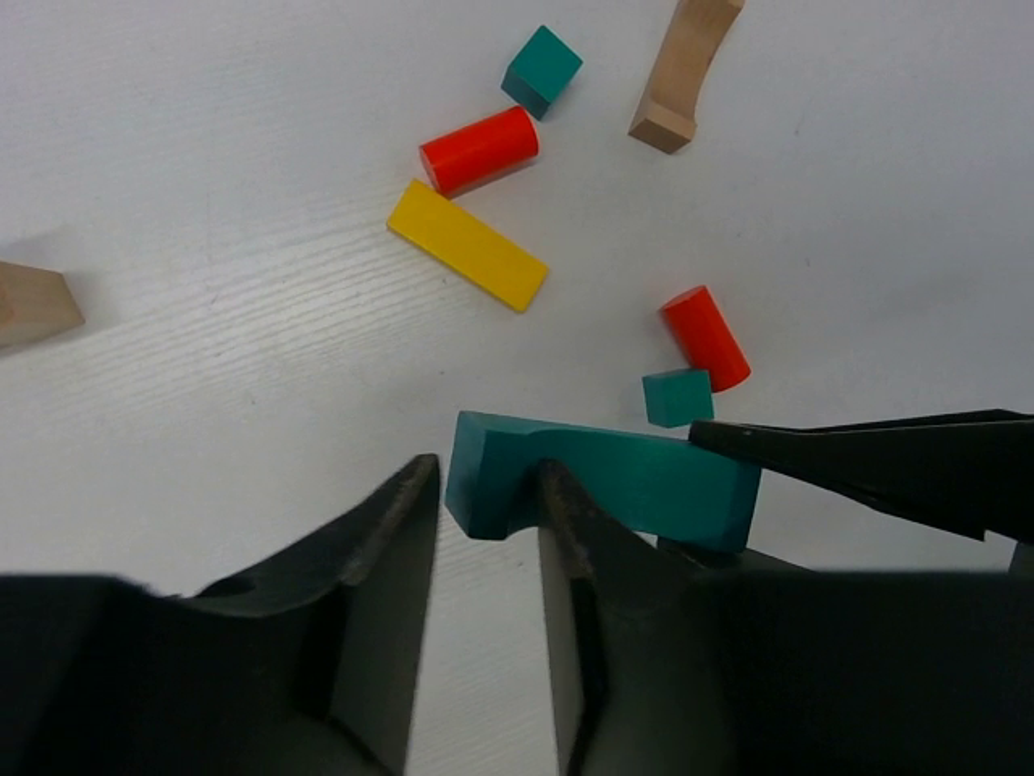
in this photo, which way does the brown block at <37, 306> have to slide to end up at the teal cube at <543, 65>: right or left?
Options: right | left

right

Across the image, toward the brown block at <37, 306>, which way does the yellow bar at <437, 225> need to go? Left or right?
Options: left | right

left

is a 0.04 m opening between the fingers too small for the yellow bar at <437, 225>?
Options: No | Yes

No

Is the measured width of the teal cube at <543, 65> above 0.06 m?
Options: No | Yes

No

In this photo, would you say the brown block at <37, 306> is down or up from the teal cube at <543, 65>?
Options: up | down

down

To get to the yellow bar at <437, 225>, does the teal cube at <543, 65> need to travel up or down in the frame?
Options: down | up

down

